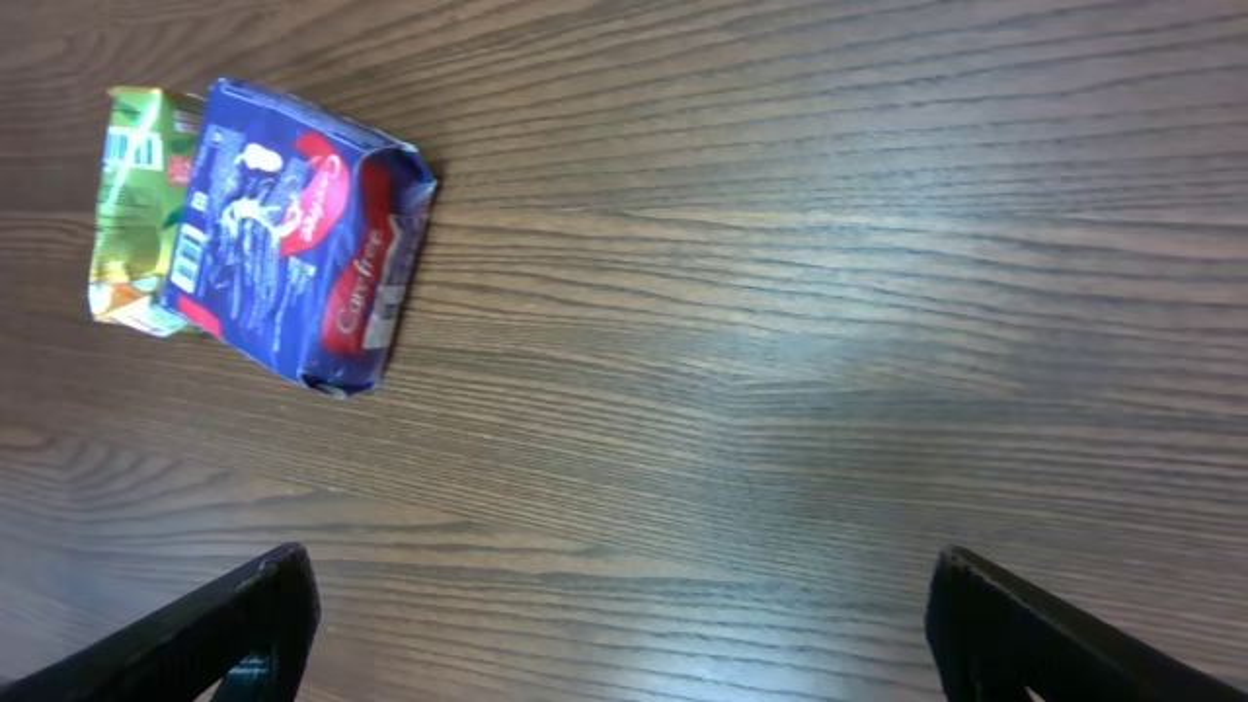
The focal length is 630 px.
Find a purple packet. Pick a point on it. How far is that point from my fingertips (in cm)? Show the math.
Where the fingertips would meet: at (616, 579), depth ≈ 9.5 cm
Purple packet: at (309, 194), depth ≈ 29.1 cm
Forward = object depth − fingertip depth = 29.1 − 9.5 = 19.6 cm
Right of the fingertips ≈ -14.3 cm
Down from the fingertips ≈ -10.6 cm
Straight-line distance = √(forward² + right² + down²) = √(19.6² + (-14.3)² + (-10.6)²) = 26.5 cm
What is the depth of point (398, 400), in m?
0.349
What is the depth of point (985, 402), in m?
0.250
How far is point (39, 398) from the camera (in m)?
0.462
